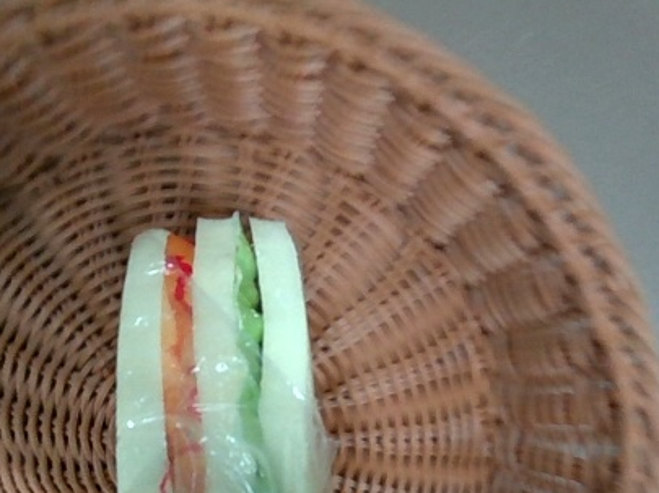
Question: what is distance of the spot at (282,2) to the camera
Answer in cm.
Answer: 17.6 cm

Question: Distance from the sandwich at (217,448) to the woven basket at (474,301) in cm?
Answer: 10.7 cm

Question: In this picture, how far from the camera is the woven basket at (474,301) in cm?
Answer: 21.6 cm

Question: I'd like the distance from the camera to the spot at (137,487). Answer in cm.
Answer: 14.1 cm

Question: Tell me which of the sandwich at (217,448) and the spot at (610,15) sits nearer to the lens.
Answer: the sandwich at (217,448)

